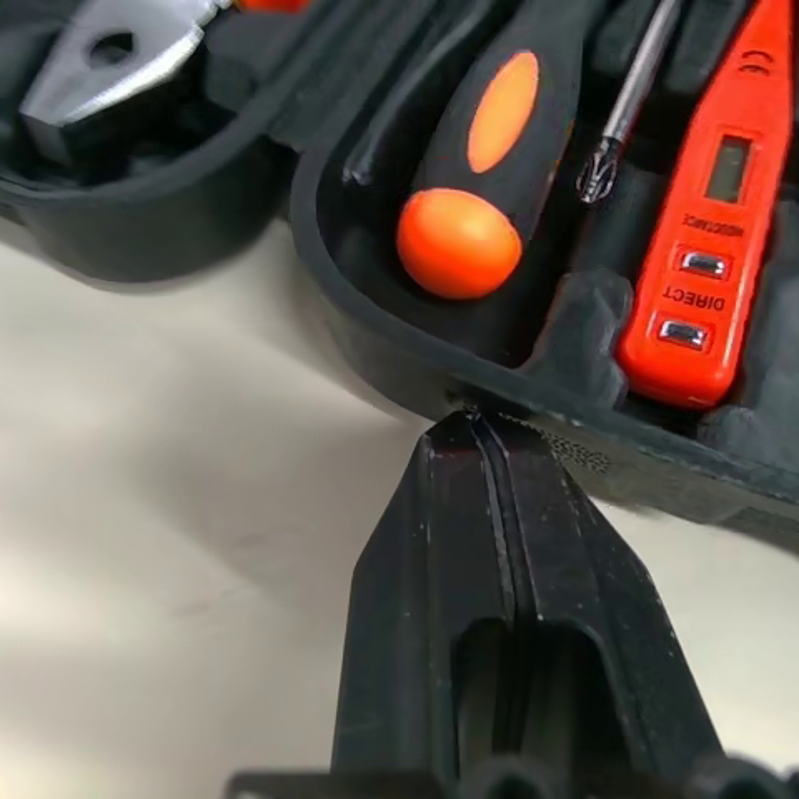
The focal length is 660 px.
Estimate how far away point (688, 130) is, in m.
0.120
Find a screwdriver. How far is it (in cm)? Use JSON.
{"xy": [491, 162], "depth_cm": 11.0}
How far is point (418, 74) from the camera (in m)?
0.117
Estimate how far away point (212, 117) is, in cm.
11.7
